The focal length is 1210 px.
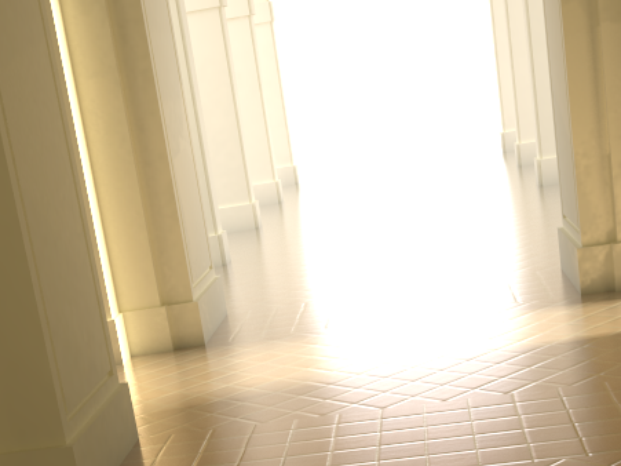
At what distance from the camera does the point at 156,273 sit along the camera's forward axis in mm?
11417

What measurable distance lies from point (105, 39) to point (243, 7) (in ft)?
42.5

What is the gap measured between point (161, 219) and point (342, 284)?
9.65 ft

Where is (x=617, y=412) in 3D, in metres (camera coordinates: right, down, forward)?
(1.89, 1.11, 7.46)

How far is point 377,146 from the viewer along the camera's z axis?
3649 centimetres

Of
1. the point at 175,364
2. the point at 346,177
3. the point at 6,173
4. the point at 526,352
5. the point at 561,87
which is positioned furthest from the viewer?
the point at 346,177

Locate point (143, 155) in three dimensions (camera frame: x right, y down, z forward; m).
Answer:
(-1.54, -0.70, 11.31)

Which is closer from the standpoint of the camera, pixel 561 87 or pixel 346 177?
pixel 561 87

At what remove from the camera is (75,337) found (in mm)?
7531

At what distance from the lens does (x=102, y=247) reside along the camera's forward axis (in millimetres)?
11187

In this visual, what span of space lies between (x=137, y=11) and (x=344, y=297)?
12.0 feet

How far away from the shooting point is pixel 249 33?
78.4ft

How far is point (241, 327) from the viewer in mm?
12046

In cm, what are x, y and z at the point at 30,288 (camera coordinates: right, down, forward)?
(-161, 32, 690)

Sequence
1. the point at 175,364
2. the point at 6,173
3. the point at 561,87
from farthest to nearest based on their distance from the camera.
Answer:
the point at 561,87 > the point at 175,364 > the point at 6,173

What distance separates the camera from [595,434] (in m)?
7.09

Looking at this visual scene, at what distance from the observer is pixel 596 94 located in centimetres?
1094

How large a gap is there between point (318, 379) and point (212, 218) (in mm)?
7496

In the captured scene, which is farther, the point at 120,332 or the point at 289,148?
the point at 289,148

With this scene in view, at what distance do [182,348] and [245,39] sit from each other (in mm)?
13309

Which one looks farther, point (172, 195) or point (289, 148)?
point (289, 148)

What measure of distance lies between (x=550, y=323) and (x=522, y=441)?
314cm

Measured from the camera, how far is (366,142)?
3939cm
